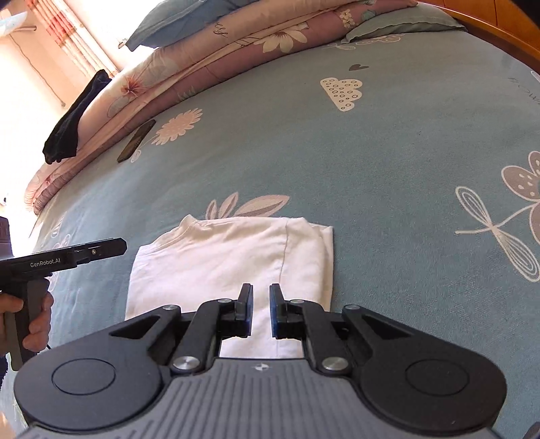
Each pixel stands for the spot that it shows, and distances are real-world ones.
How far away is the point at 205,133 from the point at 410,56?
36.7cm

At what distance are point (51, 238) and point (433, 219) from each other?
0.667 meters

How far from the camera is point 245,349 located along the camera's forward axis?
0.144 m

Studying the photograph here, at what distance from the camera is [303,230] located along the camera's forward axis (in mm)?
181

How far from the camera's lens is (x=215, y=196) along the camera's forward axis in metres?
0.264

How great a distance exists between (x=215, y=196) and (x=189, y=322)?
0.640 ft

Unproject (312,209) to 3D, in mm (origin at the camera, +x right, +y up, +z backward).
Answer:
(44, 20, -214)

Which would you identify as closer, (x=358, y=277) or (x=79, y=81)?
(x=358, y=277)

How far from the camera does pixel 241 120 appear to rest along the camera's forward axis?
1.072 ft

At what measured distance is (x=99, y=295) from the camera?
10.26 inches

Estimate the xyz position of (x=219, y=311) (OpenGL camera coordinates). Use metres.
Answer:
(-0.016, -0.030, -0.092)

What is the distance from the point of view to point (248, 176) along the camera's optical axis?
0.858 ft

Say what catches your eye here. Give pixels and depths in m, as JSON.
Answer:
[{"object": "folded white shirt", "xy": [233, 269], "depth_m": 0.182}]

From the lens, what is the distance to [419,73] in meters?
0.259

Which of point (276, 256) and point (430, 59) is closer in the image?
point (276, 256)

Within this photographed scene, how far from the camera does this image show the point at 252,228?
0.192m

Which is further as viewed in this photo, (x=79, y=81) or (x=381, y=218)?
(x=79, y=81)

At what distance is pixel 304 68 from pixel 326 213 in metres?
0.297
